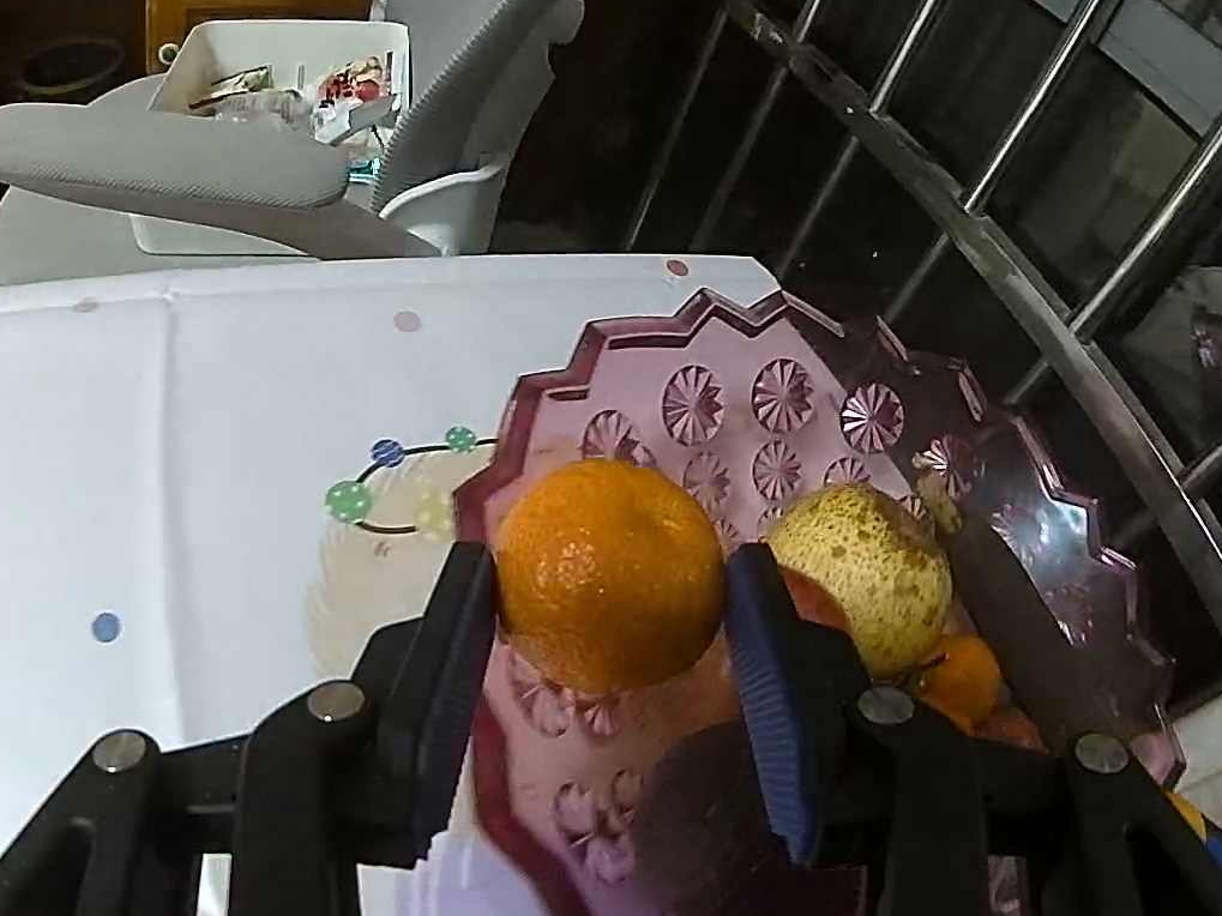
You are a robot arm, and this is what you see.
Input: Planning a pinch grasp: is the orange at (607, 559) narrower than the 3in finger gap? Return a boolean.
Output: True
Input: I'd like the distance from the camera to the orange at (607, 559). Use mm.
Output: Roughly 109mm from the viewpoint.
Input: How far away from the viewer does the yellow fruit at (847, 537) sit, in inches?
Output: 9.0in, roughly.
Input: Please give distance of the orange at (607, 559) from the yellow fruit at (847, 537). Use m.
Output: ~0.146m
